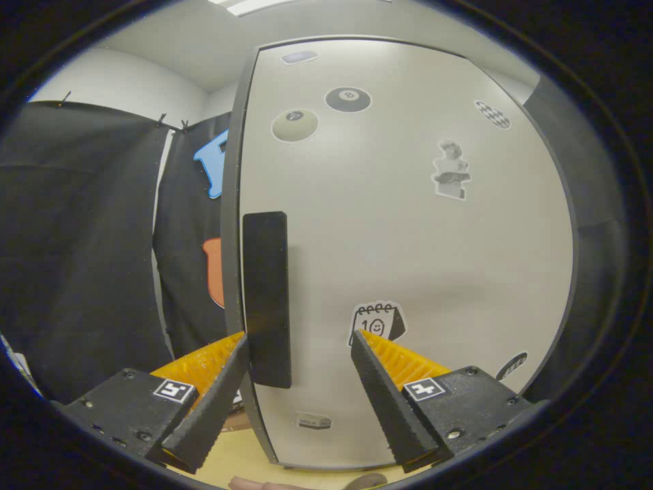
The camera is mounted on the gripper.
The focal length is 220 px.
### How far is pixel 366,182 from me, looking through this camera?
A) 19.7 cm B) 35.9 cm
A

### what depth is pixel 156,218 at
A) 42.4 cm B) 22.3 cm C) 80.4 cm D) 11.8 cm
C

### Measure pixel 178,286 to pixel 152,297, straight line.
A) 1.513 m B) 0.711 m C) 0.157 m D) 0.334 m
C

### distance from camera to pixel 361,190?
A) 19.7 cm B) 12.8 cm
A

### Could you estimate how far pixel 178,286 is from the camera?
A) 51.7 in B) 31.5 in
B

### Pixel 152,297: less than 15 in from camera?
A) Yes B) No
B

